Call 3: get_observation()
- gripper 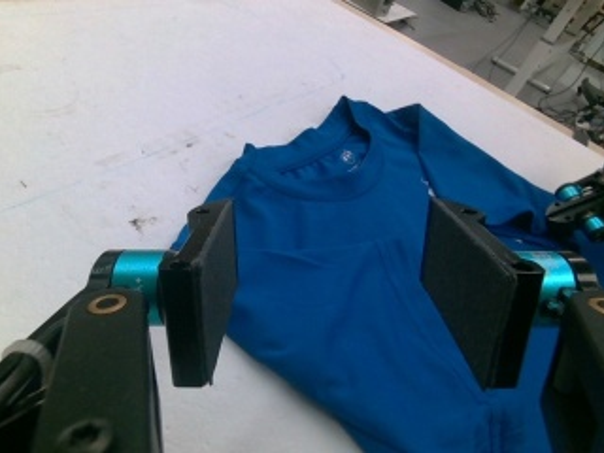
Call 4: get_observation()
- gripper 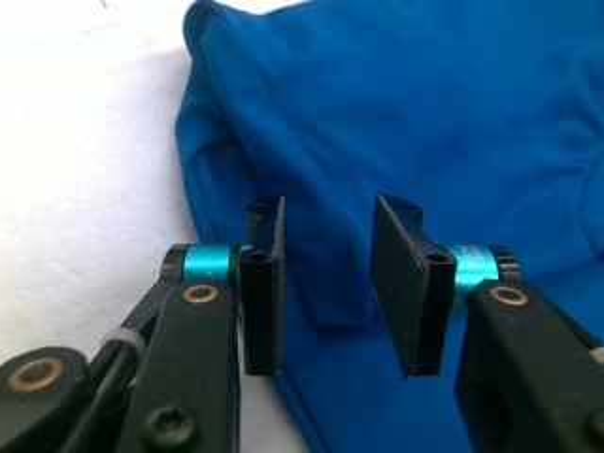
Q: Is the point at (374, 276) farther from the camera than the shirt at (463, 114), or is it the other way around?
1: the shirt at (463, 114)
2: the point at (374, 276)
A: 1
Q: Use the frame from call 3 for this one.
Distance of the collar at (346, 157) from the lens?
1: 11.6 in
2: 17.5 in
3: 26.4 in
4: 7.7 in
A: 1
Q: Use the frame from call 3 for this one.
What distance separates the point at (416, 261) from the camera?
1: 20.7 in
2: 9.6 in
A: 2
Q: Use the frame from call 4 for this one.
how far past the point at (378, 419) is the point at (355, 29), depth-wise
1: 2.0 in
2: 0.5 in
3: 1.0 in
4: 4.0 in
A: 1
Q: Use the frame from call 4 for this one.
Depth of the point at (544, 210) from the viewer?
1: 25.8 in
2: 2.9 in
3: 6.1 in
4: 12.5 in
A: 3
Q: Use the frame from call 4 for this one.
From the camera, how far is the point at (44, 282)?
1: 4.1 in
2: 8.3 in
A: 1
